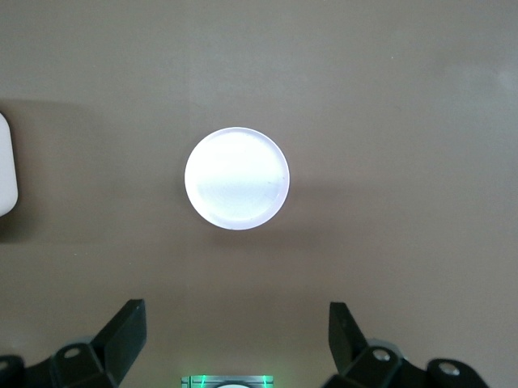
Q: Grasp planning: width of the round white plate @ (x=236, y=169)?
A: Approximately 18.6 cm.
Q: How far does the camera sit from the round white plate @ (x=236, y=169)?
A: Approximately 56.8 cm.
